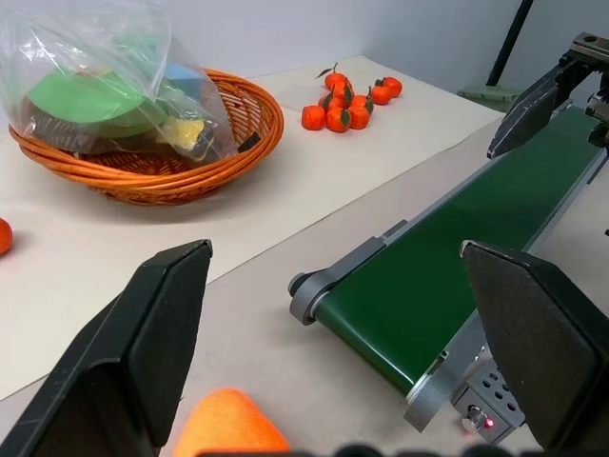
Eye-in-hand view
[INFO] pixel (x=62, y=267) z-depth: 12.6 in
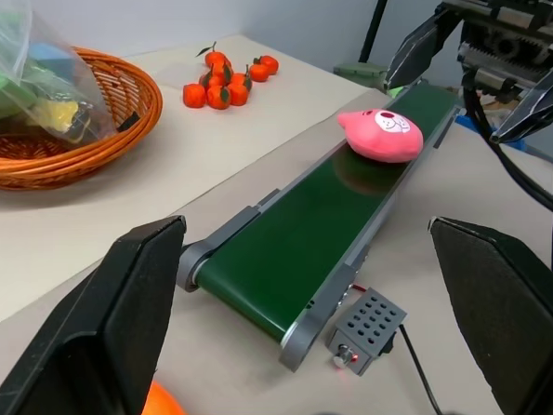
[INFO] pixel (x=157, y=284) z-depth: 3.1 in
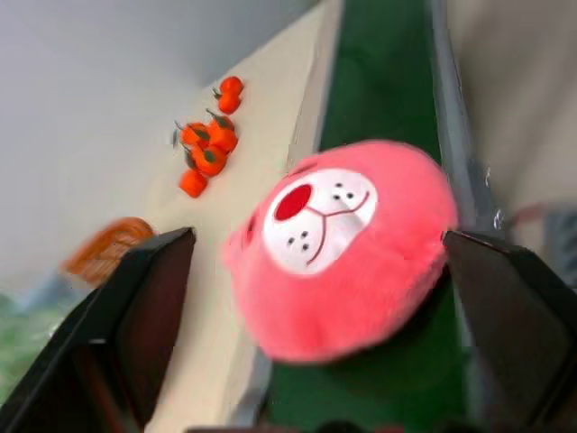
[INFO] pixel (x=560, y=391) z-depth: 2.5 in
